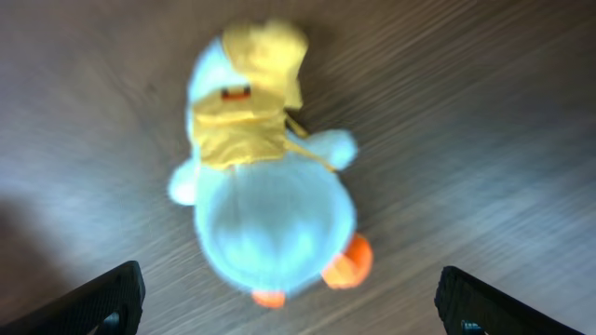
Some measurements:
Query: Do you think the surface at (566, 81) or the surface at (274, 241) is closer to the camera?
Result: the surface at (274, 241)
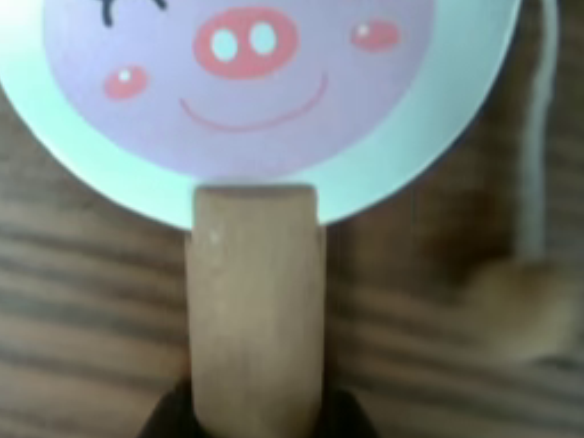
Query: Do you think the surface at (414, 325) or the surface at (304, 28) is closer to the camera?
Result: the surface at (304, 28)
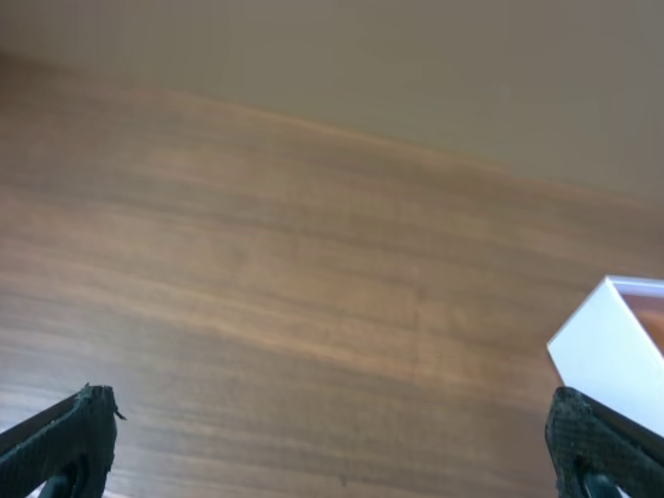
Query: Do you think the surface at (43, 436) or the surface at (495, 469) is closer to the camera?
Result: the surface at (43, 436)
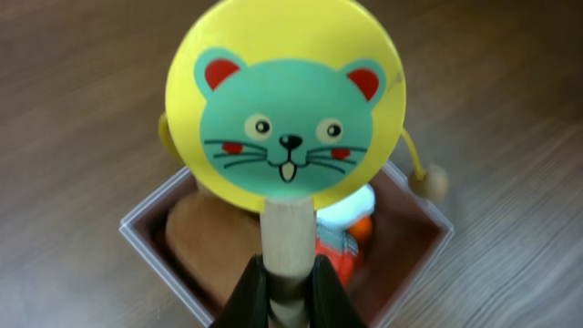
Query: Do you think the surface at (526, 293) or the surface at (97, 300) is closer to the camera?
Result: the surface at (97, 300)
